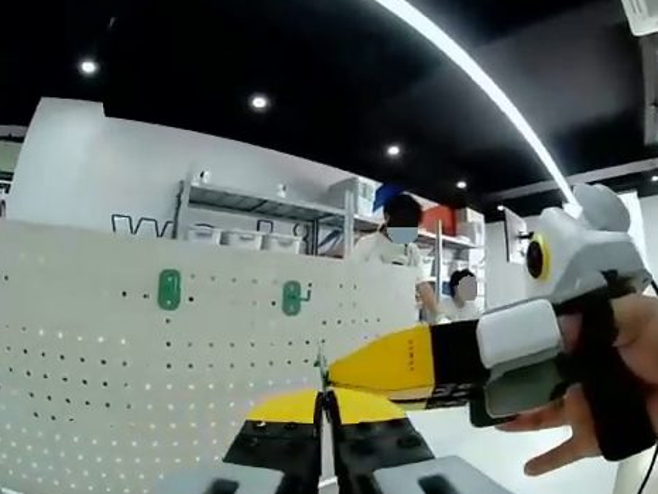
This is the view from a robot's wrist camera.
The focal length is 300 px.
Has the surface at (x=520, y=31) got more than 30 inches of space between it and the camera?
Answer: yes
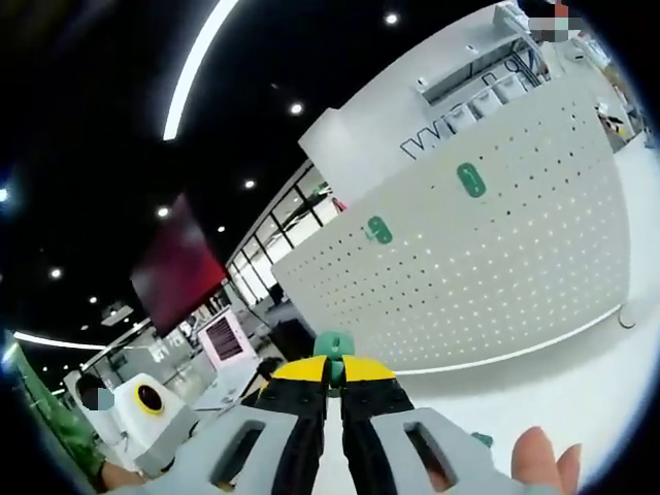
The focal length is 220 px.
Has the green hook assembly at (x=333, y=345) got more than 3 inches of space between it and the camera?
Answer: yes
